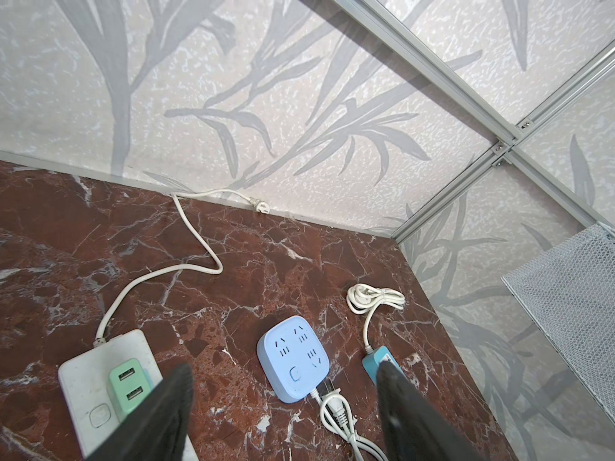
Which one's nearer, the spot at pixel <87, 239> or the spot at pixel <248, 95>?
Answer:
the spot at pixel <87, 239>
How far is the spot at pixel <87, 239> away from the blue square socket at <292, 359>? Don't use digits.
Answer:
three hundred thirty-nine millimetres
please estimate depth for the spot at pixel <584, 162>
Don't use digits.
Answer:
six hundred eight millimetres
the depth at the spot at pixel <131, 170>? Don't use digits.
Answer:
four hundred fifty-three millimetres
What's the as-the-crow-flies distance from the spot at pixel <541, 443> to the spot at pixel <157, 60>? Don't use digits.
Answer:
nine hundred ninety-eight millimetres
Estimate the camera's range to the blue square socket at <292, 359>. Don't use digits.
Answer:
three hundred eighty-four millimetres
Estimate depth: the spot at pixel <541, 443>. Don't use digits.
Answer:
six hundred two millimetres
